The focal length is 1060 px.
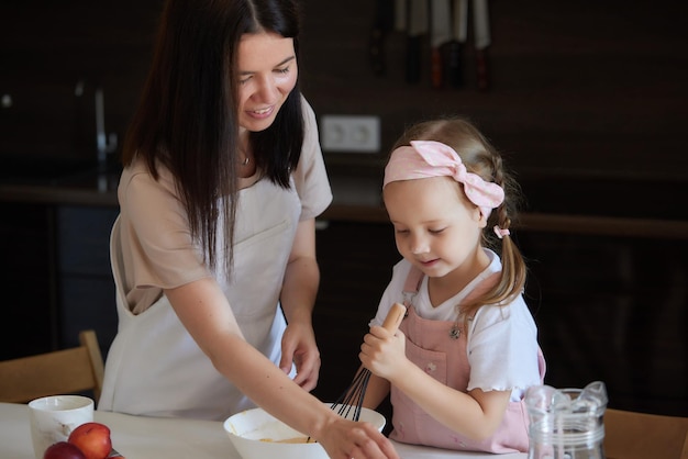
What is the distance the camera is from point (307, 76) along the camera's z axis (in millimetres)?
3105

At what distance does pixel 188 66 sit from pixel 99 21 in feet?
6.78

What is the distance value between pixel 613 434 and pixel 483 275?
1.05 ft

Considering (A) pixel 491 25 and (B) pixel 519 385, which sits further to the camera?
(A) pixel 491 25

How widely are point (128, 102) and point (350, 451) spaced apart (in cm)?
235

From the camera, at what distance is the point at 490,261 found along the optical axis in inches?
58.2

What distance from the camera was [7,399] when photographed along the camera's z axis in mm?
1771

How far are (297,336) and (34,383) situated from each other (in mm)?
521

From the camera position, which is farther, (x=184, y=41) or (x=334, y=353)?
(x=334, y=353)

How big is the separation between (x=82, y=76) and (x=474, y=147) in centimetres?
221

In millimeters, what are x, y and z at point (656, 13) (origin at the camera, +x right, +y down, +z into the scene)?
(812, -561, 2764)

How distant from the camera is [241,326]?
5.42 feet

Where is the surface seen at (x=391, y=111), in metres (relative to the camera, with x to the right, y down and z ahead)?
(0.14, -0.34, 3.05)

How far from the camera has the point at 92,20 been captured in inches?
131

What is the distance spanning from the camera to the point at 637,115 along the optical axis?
283 centimetres

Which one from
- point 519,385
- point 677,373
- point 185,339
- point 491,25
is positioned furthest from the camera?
point 491,25

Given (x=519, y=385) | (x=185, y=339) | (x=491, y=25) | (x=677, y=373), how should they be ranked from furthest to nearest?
(x=491, y=25), (x=677, y=373), (x=185, y=339), (x=519, y=385)

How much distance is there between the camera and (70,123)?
3420 millimetres

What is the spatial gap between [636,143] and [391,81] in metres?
0.70

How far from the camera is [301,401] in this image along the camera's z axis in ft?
4.20

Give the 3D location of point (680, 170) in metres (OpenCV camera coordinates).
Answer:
(0.89, -0.16, 2.82)

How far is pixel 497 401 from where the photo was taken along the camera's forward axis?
135cm

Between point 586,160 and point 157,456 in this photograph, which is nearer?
point 157,456
